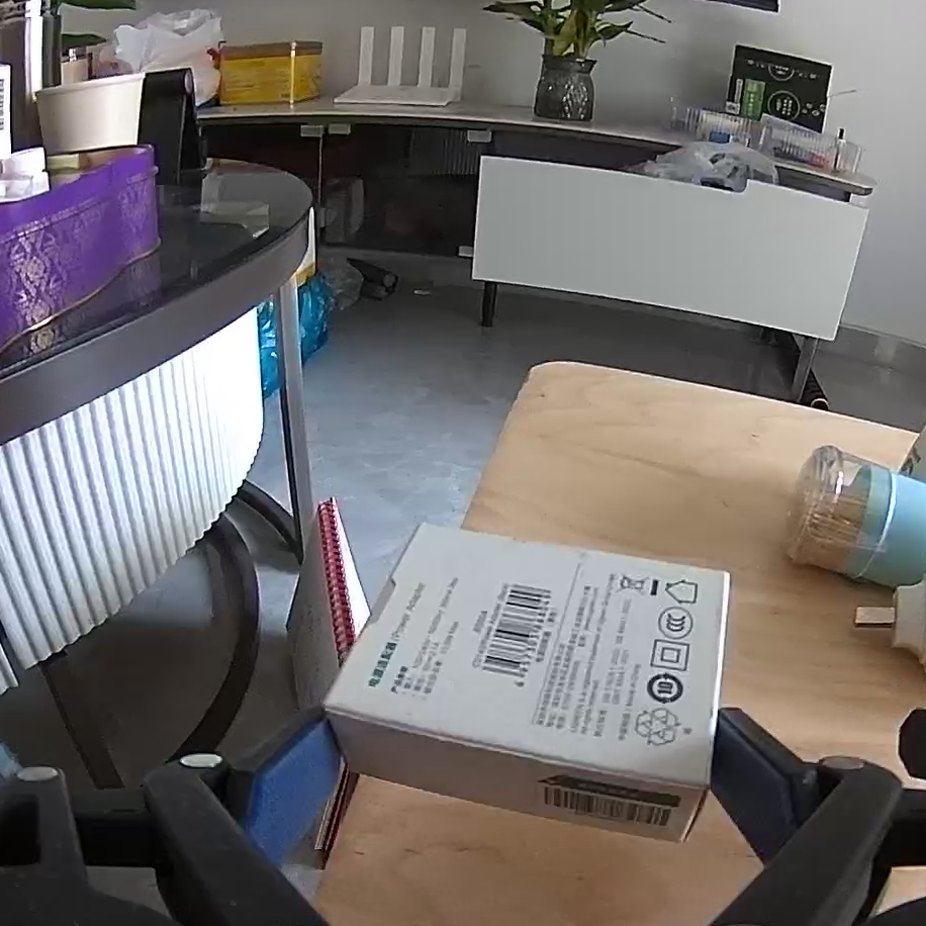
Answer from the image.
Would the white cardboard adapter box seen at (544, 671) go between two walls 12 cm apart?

Yes

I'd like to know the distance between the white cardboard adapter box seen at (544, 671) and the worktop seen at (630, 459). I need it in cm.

21.6

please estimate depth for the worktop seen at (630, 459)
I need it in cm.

34.4

